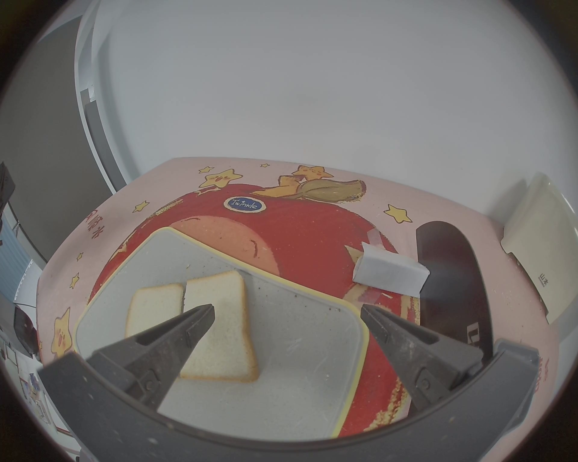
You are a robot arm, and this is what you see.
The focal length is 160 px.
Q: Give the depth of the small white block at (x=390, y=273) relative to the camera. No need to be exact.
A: 0.11 meters
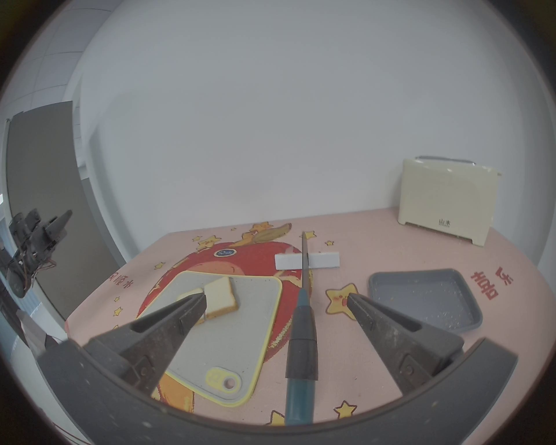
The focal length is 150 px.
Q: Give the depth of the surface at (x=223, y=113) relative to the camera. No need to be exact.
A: 0.38 meters
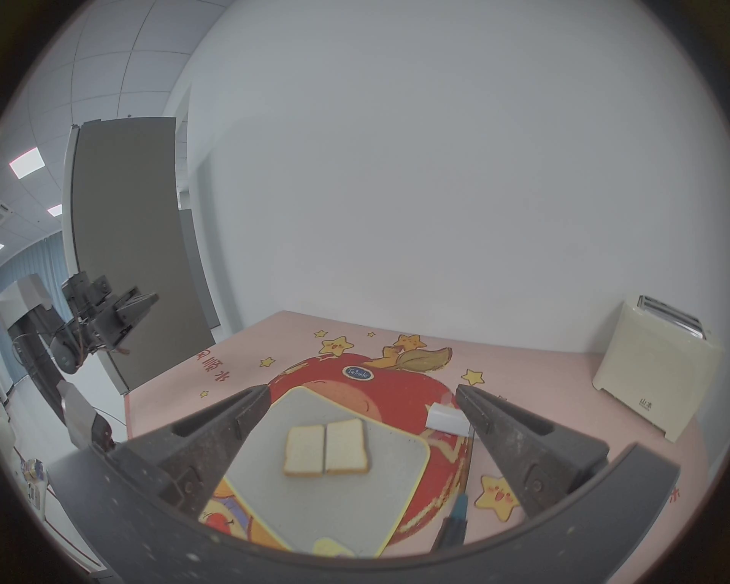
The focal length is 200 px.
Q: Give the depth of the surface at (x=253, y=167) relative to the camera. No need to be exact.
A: 0.43 meters
